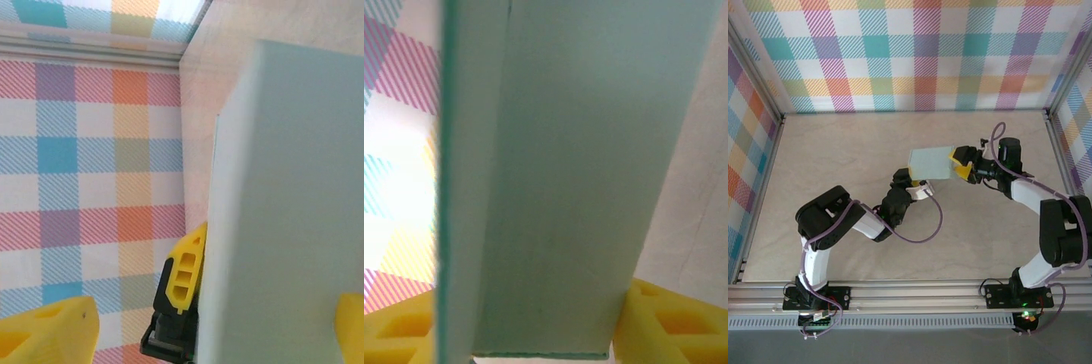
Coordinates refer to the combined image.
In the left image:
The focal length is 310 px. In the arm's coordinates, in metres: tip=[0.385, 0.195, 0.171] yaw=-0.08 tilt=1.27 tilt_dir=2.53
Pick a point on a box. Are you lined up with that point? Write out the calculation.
Box: pixel (294, 223)
Spot straight below the gripper: (245, 306)
Gap right in the image: about 0.009 m
Gap up in the image: about 0.026 m
Image right, in the arm's axes = (cos(yaw), sin(yaw)) = (cos(-0.08), sin(-0.08)) = (0.997, -0.080)
Image up, in the arm's axes = (-sin(yaw), cos(yaw)) = (0.080, 0.997)
Move = gap right * image right + gap up * image up = 0.009 * (0.997, -0.080) + 0.026 * (0.080, 0.997) = (0.011, 0.025) m
Goal = tip + move = (0.385, 0.195) + (0.011, 0.025) = (0.396, 0.220) m
Length of the move = sqrt(0.011^2 + 0.025^2) = 0.027 m
Lined up (within 0.02 m)? 0.027 >= 0.02, so no
